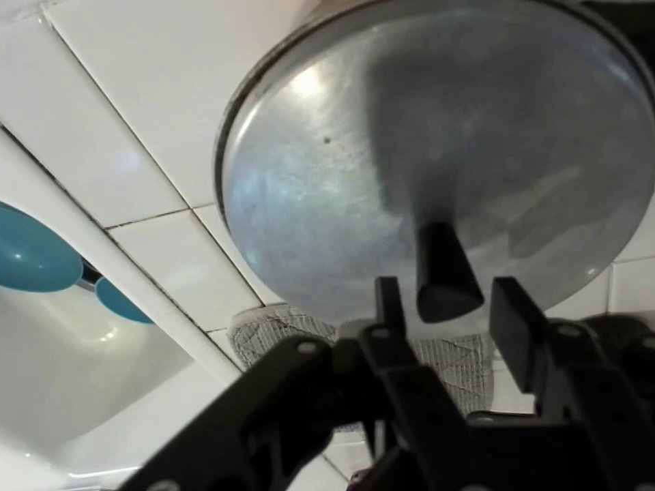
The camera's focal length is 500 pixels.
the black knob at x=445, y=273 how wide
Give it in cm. 2.0 centimetres.
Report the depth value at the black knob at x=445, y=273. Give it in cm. 17.3 centimetres.
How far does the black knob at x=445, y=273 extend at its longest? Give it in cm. 3.8 centimetres.
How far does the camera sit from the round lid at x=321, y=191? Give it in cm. 18.4 centimetres.
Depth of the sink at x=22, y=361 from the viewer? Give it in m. 0.637 metres.
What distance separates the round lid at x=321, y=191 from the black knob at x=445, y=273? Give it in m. 0.054 metres.
